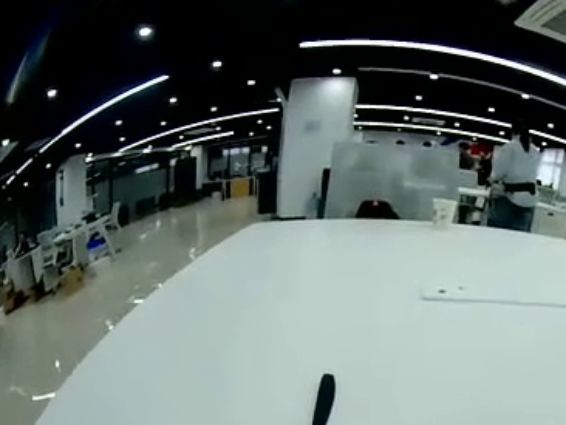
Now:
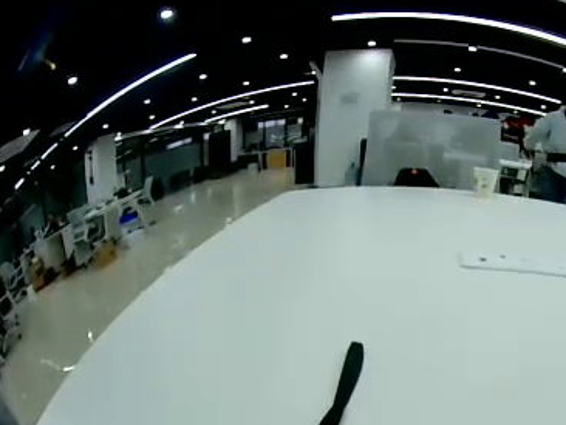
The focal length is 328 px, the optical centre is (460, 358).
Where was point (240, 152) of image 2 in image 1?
[205, 179]
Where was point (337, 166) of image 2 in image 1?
[300, 195]
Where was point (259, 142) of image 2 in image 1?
[223, 170]
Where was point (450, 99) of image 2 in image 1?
[410, 127]
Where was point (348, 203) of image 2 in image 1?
[311, 237]
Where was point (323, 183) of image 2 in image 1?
[286, 213]
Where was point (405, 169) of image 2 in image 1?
[367, 201]
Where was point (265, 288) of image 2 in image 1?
[237, 322]
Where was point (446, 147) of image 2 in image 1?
[406, 177]
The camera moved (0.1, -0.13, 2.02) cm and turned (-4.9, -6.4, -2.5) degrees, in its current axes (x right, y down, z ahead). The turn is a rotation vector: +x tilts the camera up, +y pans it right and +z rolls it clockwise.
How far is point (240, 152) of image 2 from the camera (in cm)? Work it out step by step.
In image 1: (205, 179)
Lens distortion: too large to triangulate
Estimated depth ≈ 377.1 cm
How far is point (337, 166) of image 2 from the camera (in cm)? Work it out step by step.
In image 1: (300, 195)
Lens distortion: too large to triangulate
Estimated depth ≈ 368.8 cm
